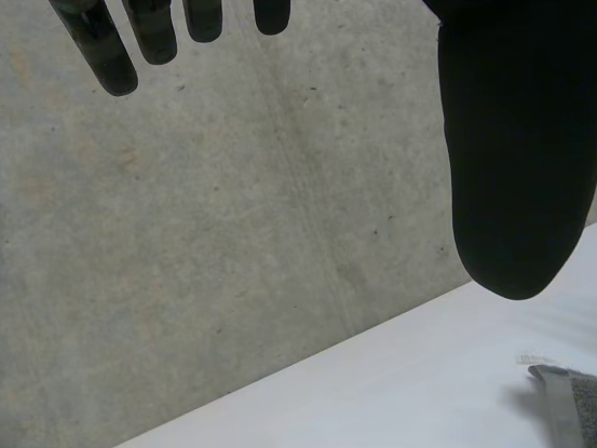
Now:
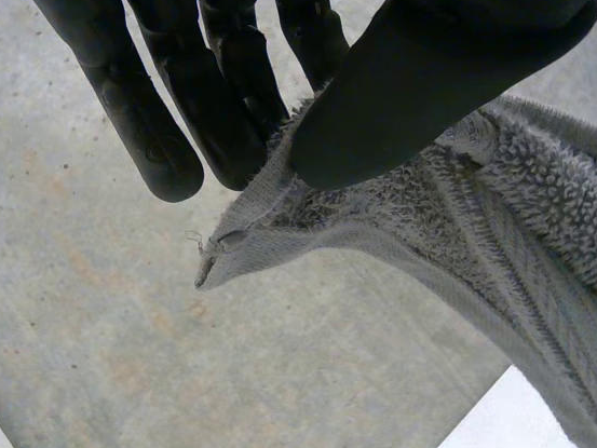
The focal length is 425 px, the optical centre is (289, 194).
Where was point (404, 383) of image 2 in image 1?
[295, 297]
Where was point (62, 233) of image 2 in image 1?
[9, 23]
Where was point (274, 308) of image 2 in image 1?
[202, 184]
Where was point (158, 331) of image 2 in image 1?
[78, 161]
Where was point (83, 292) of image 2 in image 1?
[14, 92]
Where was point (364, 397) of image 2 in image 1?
[254, 296]
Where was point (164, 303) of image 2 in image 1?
[95, 137]
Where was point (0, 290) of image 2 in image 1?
out of view
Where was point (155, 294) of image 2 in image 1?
[89, 124]
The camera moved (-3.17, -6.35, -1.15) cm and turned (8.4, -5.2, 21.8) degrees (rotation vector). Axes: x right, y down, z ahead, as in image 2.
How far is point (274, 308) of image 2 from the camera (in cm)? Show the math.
Match in image 1: (202, 184)
Lens distortion: small
Without the rotation = (202, 184) rotated by (-8.4, 5.2, -21.8) degrees = (254, 271)
Parallax in y = 271 - 308 = -37 px
Pixels from centre = 271 - 194 = 77 px
Depth = (focal length * move down - pixels from centre * move ahead) / parallax = (425 * (-6.35) - 77 * (-1.15)) / (-37) = (-2698.75 - (-88.55)) / (-37) = -2610.2 / (-37) = 70.5 cm
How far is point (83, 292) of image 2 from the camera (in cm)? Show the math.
Match in image 1: (14, 92)
Lens distortion: small
Without the rotation = (14, 92) rotated by (-8.4, 5.2, -21.8) degrees = (61, 253)
Parallax in y = 253 - 292 = -39 px
Pixels from centre = 253 - 194 = 59 px
Depth = (focal length * move down - pixels from centre * move ahead) / parallax = (425 * (-6.35) - 59 * (-1.15)) / (-39) = (-2698.75 - (-67.85)) / (-39) = -2630.9 / (-39) = 67.5 cm
